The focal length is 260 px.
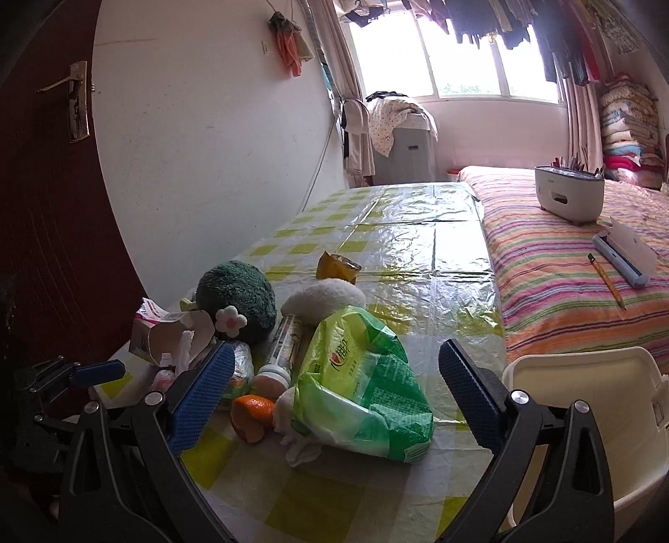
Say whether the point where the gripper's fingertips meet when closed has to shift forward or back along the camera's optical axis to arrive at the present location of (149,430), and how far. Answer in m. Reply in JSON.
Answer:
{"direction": "back", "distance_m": 0.082}

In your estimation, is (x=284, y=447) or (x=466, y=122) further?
(x=466, y=122)

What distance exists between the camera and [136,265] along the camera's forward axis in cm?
52.5

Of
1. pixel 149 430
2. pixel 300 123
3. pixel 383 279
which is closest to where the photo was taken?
pixel 149 430

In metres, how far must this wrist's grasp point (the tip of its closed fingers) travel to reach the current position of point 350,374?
0.059

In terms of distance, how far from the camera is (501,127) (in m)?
1.848

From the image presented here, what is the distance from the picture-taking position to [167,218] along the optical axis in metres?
0.603

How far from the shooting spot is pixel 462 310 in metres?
0.278

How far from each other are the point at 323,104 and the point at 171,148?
1126 millimetres

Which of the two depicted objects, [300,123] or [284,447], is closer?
[284,447]

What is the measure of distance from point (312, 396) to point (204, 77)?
1002 millimetres

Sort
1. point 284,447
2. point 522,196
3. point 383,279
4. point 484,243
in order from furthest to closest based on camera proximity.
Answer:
point 522,196, point 484,243, point 383,279, point 284,447

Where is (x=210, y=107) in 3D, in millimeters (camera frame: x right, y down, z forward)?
(-434, -575, 672)

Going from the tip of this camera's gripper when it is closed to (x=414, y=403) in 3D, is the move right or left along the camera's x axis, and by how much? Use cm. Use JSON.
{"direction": "right", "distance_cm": 5.7}

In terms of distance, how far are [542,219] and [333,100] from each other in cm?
153.9

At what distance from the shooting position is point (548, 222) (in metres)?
0.430

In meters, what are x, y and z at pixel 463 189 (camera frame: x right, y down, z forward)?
(0.447, -0.295, 0.788)

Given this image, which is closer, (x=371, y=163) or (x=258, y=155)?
(x=258, y=155)

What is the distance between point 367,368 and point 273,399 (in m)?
0.096

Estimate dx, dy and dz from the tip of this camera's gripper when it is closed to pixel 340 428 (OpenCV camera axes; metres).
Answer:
(0.001, 0.054, 0.002)

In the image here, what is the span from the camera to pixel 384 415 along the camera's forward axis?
0.486ft

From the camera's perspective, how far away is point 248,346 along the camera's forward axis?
26.6cm

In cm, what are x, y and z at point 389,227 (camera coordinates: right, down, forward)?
(12.2, -10.9, 58.1)

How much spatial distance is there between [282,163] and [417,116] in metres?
1.341

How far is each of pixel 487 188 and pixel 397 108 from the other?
138.7 centimetres

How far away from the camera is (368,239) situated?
53.0cm

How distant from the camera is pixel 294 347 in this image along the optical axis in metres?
0.258
